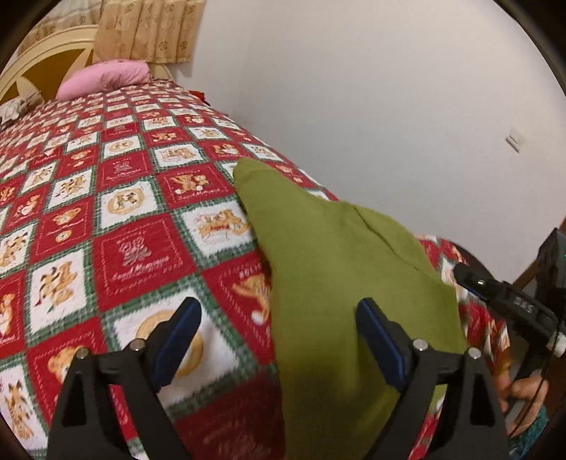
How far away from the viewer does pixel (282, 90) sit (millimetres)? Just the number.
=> 1252
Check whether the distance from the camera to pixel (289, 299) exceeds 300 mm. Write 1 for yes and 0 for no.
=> 0
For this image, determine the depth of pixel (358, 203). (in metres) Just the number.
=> 1.18
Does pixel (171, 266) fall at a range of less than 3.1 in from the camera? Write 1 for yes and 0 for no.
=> 0
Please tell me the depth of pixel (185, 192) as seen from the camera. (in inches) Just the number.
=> 10
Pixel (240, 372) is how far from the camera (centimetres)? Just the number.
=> 13
